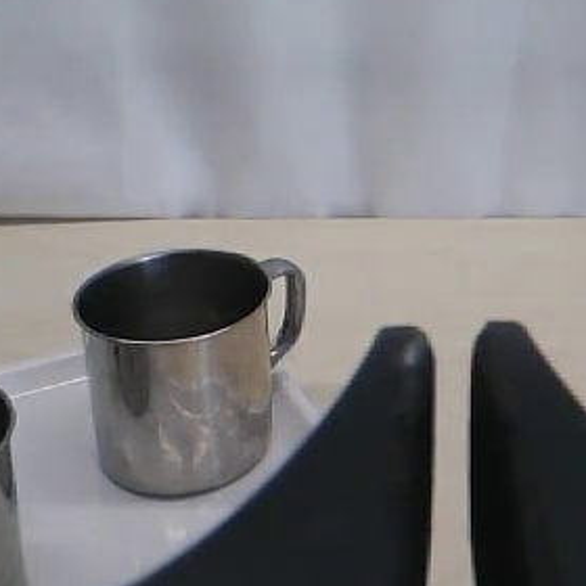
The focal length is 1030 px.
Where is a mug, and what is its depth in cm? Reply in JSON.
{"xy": [181, 361], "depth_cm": 41.6}
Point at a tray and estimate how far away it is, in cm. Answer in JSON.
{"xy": [93, 538], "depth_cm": 41.9}
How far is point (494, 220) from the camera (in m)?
0.74
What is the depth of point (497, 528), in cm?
9.4
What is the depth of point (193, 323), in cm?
48.4
